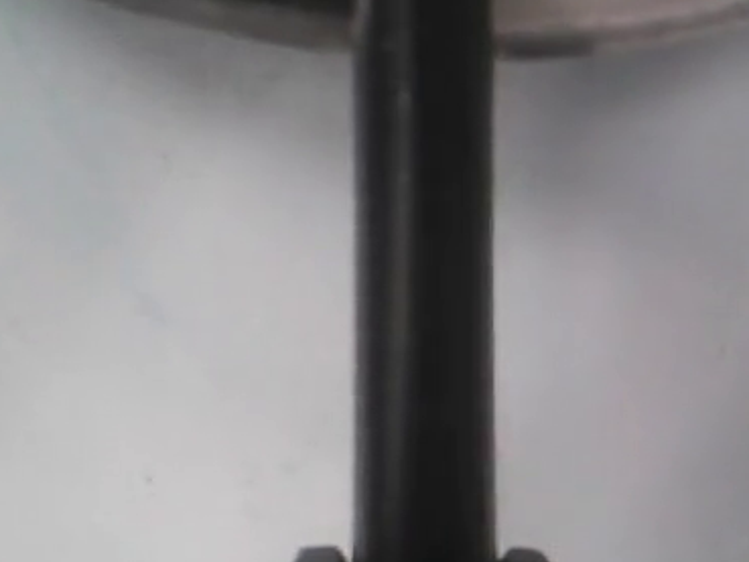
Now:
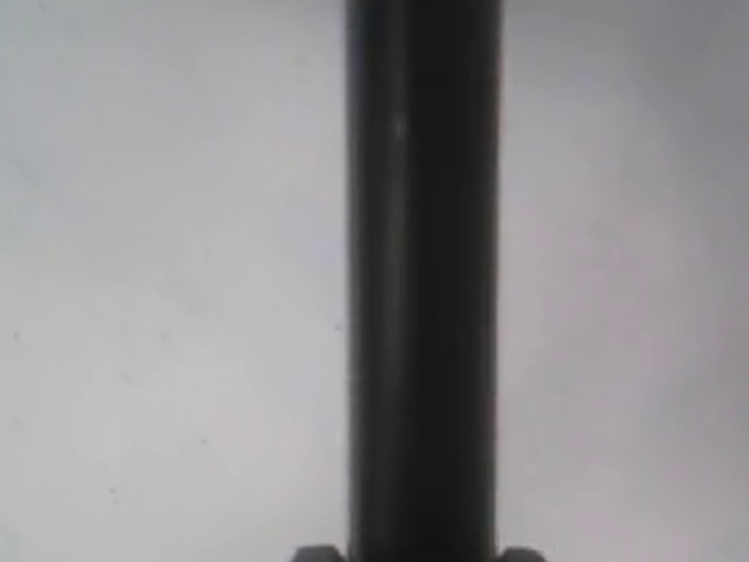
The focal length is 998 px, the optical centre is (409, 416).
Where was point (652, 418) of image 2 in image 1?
out of view
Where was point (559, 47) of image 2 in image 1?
[668, 130]
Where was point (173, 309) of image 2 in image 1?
[310, 431]
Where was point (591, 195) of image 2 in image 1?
[720, 273]
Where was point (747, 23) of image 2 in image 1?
out of view
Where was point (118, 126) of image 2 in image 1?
[253, 256]
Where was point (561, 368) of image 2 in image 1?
[711, 461]
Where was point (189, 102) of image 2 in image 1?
[317, 225]
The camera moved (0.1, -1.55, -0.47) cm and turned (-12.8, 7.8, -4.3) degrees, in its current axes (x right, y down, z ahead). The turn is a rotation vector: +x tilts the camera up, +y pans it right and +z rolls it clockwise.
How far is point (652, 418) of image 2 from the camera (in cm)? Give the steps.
In image 1: out of view, so can't triangulate
Depth by eye: about 14.9 cm
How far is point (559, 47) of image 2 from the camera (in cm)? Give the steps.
In image 1: (668, 130)
Lens distortion: small
With the camera's turn undone = (668, 130) rotated by (12.8, -7.8, 4.3) degrees = (574, -103)
Disparity in y = -103 - 47 = -150 px
Pixels from centre = -103 - 416 = -519 px
Depth = (focal length * move down - pixels from centre * move ahead) / disparity = (998 * (-1.55) - (-519) * (-0.47)) / (-150) = (-1546.9 - 243.93) / (-150) = -1790.83 / (-150) = 11.9 cm
